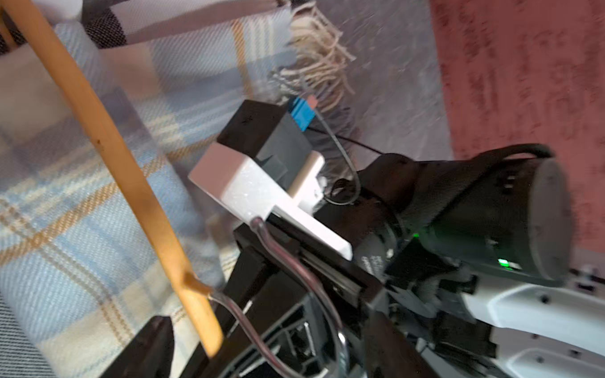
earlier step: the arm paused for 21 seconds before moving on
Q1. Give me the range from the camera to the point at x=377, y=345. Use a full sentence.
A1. The point at x=377, y=345 has a depth from the camera of 92 mm.

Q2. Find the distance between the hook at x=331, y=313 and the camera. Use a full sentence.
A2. Measured from the camera, the hook at x=331, y=313 is 159 mm away.

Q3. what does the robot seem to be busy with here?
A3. handling a hanger near plaid fabric

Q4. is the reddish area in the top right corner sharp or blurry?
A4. it looks blurry and lacks fine detail.

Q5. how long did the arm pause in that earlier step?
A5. 21 seconds

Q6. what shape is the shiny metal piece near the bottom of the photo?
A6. it's curved, bending round like a hook.

